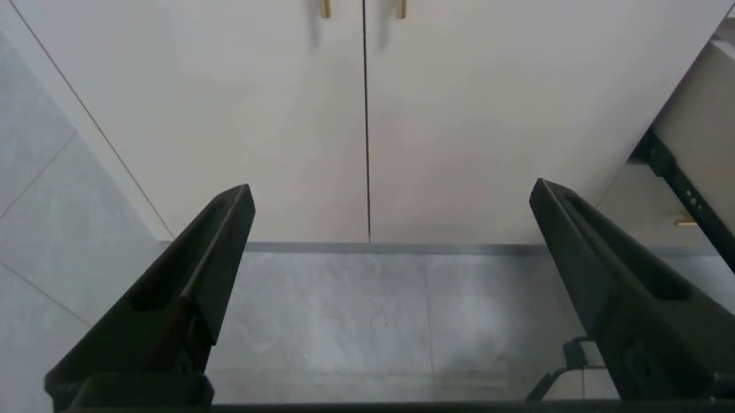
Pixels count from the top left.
From where the picture was taken, pixel (115, 37) is about 47 cm away.
The estimated depth of the white cabinet doors at (368, 126) from the camera is 57 cm.
The distance from the camera to pixel (546, 37) is 46 cm.
The estimated depth of pixel (346, 371) from the camera is 76 cm.
With pixel (594, 64) set to zero depth, pixel (485, 381) sits at 25 cm.
